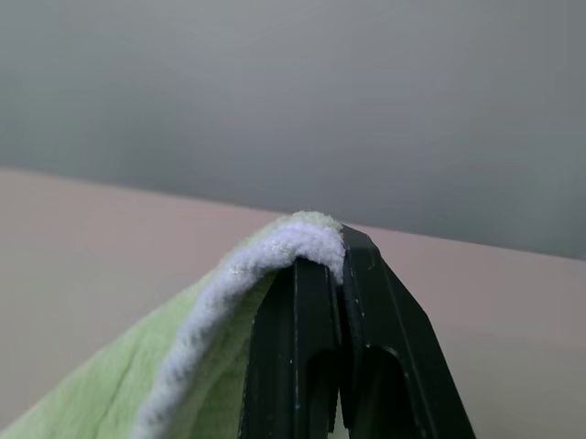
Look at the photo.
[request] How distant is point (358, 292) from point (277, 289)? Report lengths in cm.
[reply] 1.6
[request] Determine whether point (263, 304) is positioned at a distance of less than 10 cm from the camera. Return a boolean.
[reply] True
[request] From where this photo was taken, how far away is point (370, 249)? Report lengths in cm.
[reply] 7.8
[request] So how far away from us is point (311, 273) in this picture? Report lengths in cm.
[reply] 7.1
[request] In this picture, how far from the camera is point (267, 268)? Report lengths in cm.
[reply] 7.5
